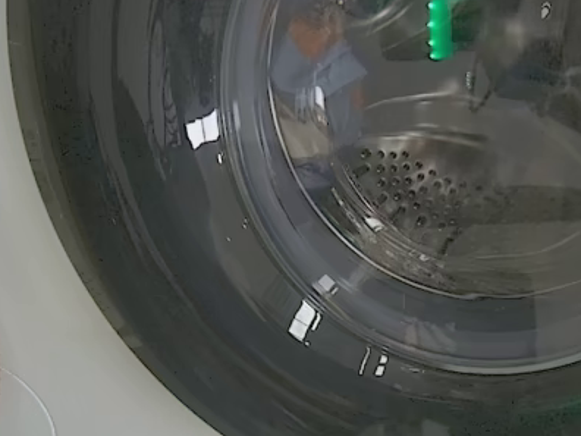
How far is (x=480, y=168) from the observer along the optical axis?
0.412 metres

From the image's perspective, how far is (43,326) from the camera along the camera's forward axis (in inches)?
19.57

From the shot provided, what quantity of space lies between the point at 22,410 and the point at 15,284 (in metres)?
0.105

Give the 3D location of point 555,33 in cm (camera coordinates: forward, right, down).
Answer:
(38.5, 14.2, -10.0)

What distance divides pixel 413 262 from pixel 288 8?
0.159m

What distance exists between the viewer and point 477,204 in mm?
416

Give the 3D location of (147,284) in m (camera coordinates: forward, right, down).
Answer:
(0.407, -0.077, 0.038)

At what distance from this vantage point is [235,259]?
412 millimetres

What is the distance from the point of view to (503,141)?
405 mm

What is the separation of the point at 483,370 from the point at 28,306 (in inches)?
11.59

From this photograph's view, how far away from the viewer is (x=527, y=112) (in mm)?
397

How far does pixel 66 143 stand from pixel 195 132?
6.3 cm

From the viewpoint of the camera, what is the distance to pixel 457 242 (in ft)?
1.395

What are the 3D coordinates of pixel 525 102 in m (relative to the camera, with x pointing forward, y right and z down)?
(0.397, 0.130, -0.065)

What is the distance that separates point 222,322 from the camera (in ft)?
1.347

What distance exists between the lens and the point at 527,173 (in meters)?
0.402

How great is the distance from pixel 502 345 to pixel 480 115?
5.31 inches

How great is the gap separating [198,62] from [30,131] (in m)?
0.092
